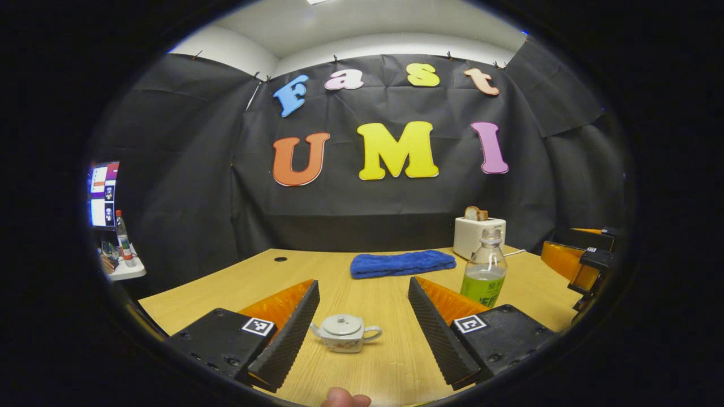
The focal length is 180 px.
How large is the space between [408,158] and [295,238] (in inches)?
24.34

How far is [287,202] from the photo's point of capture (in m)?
0.756

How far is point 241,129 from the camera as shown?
79.2cm

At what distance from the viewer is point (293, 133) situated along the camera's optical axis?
2.560 feet

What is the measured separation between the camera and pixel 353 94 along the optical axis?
0.734 metres

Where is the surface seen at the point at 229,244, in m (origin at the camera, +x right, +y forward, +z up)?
(-0.686, 0.739, -0.217)

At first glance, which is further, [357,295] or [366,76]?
[366,76]

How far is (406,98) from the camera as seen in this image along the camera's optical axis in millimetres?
690

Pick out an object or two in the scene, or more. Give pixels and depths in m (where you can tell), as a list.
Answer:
- clear uncapped water bottle (484, 268)
- monitor (102, 195)
- white toaster (475, 234): 0.454 m
- folded blue towel (402, 264): 0.470 m
- wooden table (373, 306): 0.318 m
- small white teapot (345, 333): 0.166 m

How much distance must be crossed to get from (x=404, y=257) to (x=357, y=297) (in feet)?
0.743

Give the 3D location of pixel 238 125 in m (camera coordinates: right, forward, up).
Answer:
(-0.723, 0.775, 0.548)

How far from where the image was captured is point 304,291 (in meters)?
0.125

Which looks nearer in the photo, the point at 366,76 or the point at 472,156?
the point at 472,156

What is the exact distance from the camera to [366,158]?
714mm

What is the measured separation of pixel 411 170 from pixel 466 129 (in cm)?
35.0

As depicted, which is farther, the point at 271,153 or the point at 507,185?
the point at 271,153

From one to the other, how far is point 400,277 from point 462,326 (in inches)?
16.79

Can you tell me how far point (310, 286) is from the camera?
0.133 m
